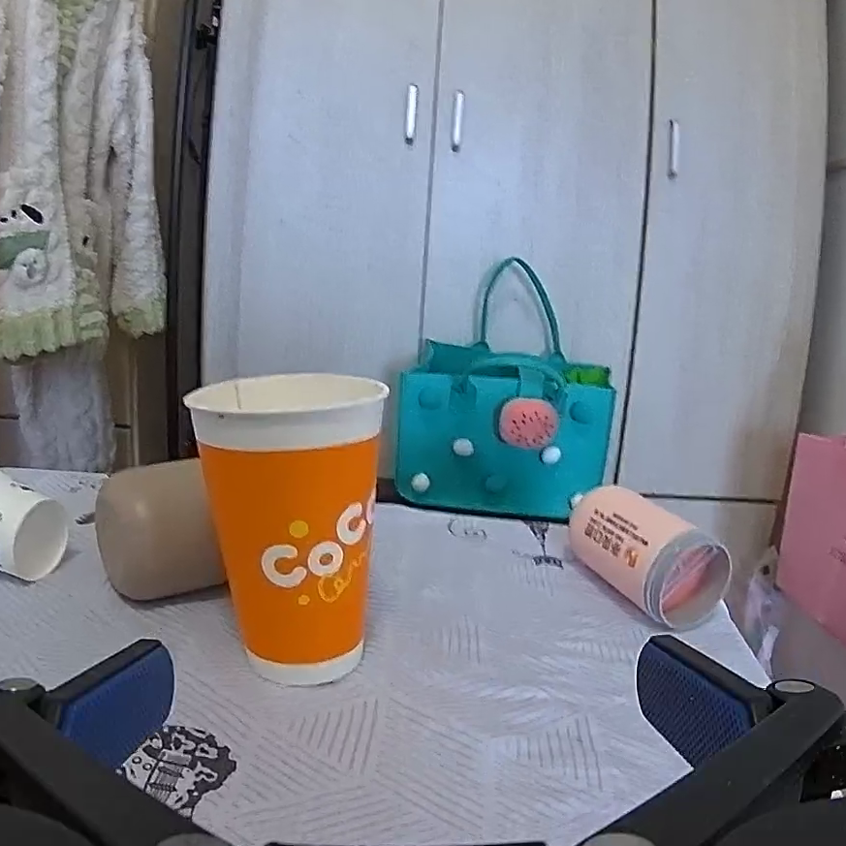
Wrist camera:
1. If the tan cup near (158, 529) were slid sideways to the farther side edge of the photo, which edge would it reach, left or right?
Right.
2. In a copy of this image mirrored left-to-right, is the tan cup near (158, 529) to the right or left of the pink cup near (651, 568)?
Right.
